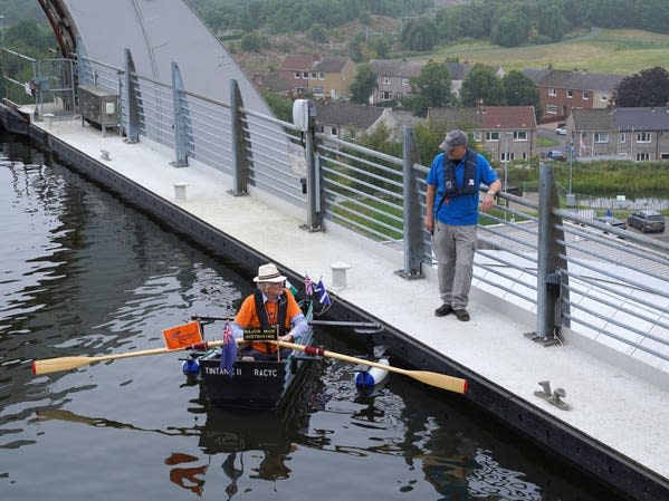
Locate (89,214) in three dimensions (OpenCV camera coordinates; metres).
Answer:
(-3.62, -0.53, 15.43)

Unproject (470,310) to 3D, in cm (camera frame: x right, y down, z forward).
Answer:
(131, 58, 1001)

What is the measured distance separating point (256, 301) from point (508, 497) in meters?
2.74

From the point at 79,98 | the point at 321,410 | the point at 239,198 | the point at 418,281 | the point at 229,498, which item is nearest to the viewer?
the point at 229,498

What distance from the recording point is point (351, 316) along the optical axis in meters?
10.3

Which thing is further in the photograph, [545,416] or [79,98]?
[79,98]

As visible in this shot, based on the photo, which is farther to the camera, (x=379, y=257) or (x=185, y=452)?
(x=379, y=257)

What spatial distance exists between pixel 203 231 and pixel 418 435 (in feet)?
20.5

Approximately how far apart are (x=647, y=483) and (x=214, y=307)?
578cm

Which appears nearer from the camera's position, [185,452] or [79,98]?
[185,452]

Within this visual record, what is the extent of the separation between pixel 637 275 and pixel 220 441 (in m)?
9.28

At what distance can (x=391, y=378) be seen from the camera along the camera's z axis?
9.30 metres

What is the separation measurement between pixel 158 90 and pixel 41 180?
2655 millimetres

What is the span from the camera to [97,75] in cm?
2226

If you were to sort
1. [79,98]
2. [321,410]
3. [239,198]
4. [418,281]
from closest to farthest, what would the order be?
[321,410] < [418,281] < [239,198] < [79,98]

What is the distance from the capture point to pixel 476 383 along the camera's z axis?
8.42 meters

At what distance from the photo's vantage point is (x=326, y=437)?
27.1 feet

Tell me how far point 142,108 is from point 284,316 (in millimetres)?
12010

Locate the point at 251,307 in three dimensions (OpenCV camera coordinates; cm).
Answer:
(-70, 48, 886)

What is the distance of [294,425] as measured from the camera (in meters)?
8.48

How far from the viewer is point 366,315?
33.0ft

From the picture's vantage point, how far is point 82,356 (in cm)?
975

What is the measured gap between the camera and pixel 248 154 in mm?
15420
